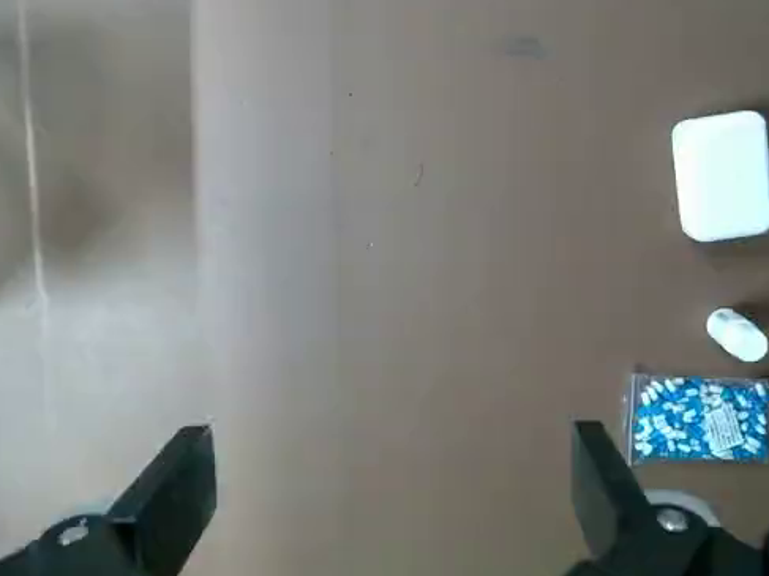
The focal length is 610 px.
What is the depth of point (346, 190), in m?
0.572
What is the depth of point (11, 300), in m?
0.605
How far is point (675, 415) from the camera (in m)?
0.581
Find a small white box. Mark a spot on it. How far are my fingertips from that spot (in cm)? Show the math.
Where the fingertips would meet: pixel (398, 428), depth ≈ 15.6 cm
Small white box: pixel (722, 149), depth ≈ 51.6 cm
Ahead = object depth - fingertip depth = 51.6 - 15.6 = 36.0 cm
Right of the fingertips ≈ 25.5 cm
Down from the fingertips ≈ -11.0 cm
Distance = sqrt(ahead^2 + right^2 + down^2) = sqrt(36.0^2 + 25.5^2 + (-11.0)^2) = 45.5 cm
